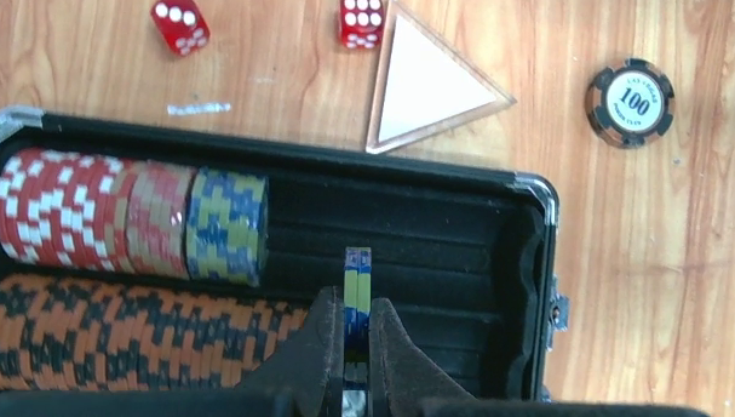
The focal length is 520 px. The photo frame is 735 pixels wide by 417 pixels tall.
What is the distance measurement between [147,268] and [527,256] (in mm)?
136

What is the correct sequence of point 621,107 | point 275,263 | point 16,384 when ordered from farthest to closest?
point 621,107, point 275,263, point 16,384

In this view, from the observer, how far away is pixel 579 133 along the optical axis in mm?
240

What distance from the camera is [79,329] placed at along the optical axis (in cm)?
16.3

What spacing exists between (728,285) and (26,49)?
326 mm

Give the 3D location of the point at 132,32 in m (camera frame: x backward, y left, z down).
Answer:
(-0.220, 0.098, -0.073)

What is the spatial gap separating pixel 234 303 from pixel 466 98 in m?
0.129

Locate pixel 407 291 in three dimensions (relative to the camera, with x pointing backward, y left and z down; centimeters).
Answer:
(-21.2, -1.6, 3.4)

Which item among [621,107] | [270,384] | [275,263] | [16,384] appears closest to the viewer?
[270,384]

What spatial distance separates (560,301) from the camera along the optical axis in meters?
0.197

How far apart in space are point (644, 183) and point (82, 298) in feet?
0.777

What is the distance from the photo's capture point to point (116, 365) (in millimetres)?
163

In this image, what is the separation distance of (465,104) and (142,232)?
0.140m

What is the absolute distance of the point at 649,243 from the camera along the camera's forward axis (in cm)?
23.9

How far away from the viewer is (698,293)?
0.240m

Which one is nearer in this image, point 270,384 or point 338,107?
point 270,384

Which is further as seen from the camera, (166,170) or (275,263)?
(275,263)

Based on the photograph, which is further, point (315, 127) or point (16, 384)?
point (315, 127)

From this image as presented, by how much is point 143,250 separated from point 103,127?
0.047 metres

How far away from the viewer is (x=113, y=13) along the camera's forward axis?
0.220m

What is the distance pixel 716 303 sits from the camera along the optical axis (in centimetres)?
24.1

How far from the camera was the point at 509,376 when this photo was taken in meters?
0.191

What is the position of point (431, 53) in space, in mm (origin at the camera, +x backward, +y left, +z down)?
(-228, -27, -66)
